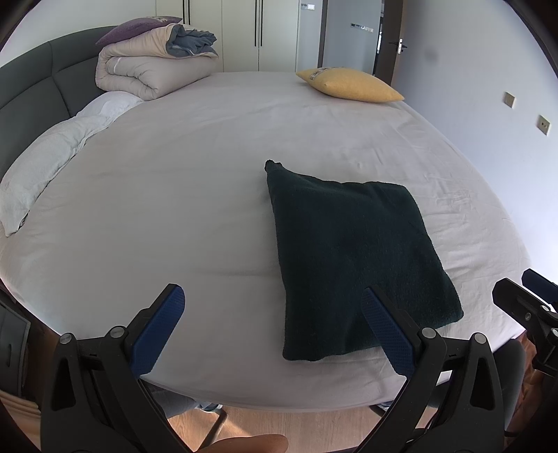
| camera range to the surface at x=233, y=139 | 55.1 cm |
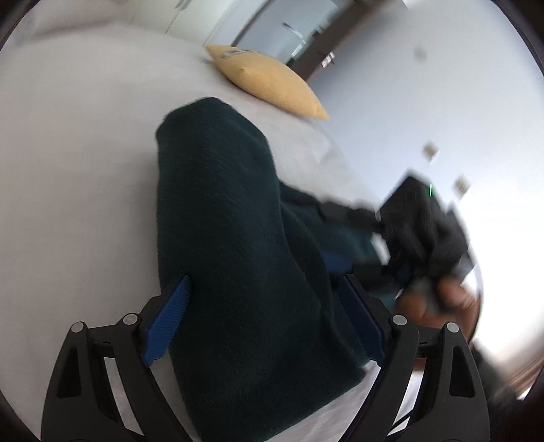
| camera range to the surface at x=325, y=101 | 202.5 cm |
